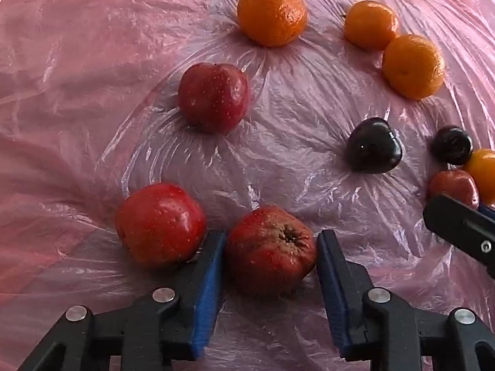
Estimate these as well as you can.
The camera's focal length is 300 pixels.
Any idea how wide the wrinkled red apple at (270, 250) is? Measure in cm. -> Approximately 3.1 centimeters.
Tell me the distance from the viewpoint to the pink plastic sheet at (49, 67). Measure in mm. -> It's about 116 millimeters away.
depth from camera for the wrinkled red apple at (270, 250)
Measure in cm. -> 9.6 centimeters, roughly.
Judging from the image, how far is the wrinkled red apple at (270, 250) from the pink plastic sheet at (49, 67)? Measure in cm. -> Just about 13.7 centimeters.
